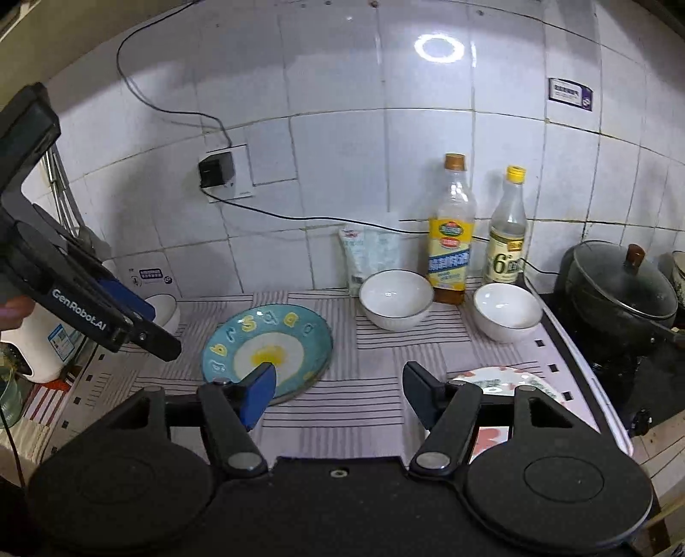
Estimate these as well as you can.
depth from camera for the white packet
Report lengths in millimetres. Answer in a sentence. If something is missing from the image, reply 'n/a'.
The distance from the camera to the white packet is 530 mm.

distance pixel column 294, row 170 and pixel column 406, row 278
Report lengths in millimetres. Answer in a sentence.
The straight-line distance between pixel column 294, row 170 and pixel column 406, row 278 is 258 mm.

the depth at the black plug? Report lengths in millimetres. Answer in a sentence. If something is missing from the image, reply 'n/a'.
Measured from the camera, the black plug is 413 mm away.

Find the depth of pixel column 458, row 166. Report lengths in millimetres. Answer in a sentence.
The camera depth at pixel column 458, row 166 is 422 mm.

